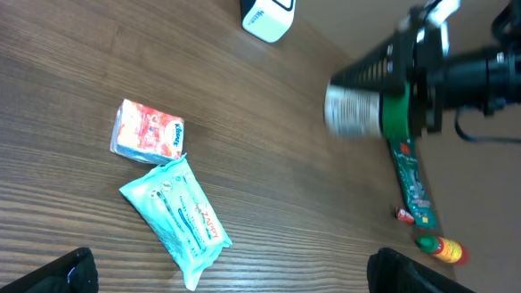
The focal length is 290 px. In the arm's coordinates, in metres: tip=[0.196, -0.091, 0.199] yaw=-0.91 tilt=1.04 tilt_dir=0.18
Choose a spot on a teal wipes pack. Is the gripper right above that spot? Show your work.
Teal wipes pack: at (166, 195)
Going straight down, the gripper lands at: (84, 277)
Error right in the image: about 0.054 m
Error up in the image: about 0.078 m
Image right, in the arm's axes = (cos(yaw), sin(yaw)) = (cos(-0.91), sin(-0.91)) = (0.614, -0.790)
Image up, in the arm's axes = (-sin(yaw), cos(yaw)) = (0.790, 0.614)
Move = error right * image right + error up * image up = 0.054 * (0.614, -0.790) + 0.078 * (0.790, 0.614) = (0.095, 0.005) m
Goal = tip + move = (0.196, -0.091) + (0.095, 0.005) = (0.291, -0.086) m
Distance to move = sqrt(0.095^2 + 0.005^2) = 0.095 m
Lined up (within 0.02 m)? 0.095 >= 0.02, so no
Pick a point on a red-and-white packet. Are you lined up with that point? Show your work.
Red-and-white packet: at (148, 134)
Going straight down, the gripper lands at: (84, 277)
Error right in the image: about 0.029 m
Error up in the image: about 0.140 m
Image right, in the arm's axes = (cos(yaw), sin(yaw)) = (cos(-0.91), sin(-0.91)) = (0.614, -0.790)
Image up, in the arm's axes = (-sin(yaw), cos(yaw)) = (0.790, 0.614)
Move = error right * image right + error up * image up = 0.029 * (0.614, -0.790) + 0.140 * (0.790, 0.614) = (0.128, 0.063) m
Goal = tip + move = (0.196, -0.091) + (0.128, 0.063) = (0.324, -0.028) m
Distance to move = sqrt(0.128^2 + 0.063^2) = 0.143 m
Lined up (within 0.02 m)? 0.143 >= 0.02, so no
